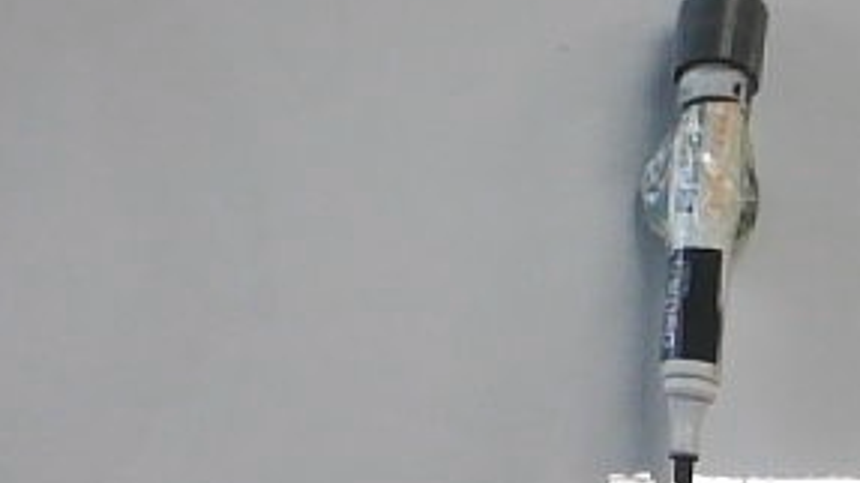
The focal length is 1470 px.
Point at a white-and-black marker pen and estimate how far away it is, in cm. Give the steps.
Pixel: (699, 175)
Opposite edges: (649, 217), (751, 222)
Apparent span = √((751 - 649)² + (222 - 217)²) = 102 px
Actual span ≈ 2.6 cm
Depth = focal length × actual span / apparent span = 1470 × 2.6 / 102 = 37.5 cm
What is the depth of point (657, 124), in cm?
39.4
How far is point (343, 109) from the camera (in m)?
0.396
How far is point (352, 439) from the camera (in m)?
0.376
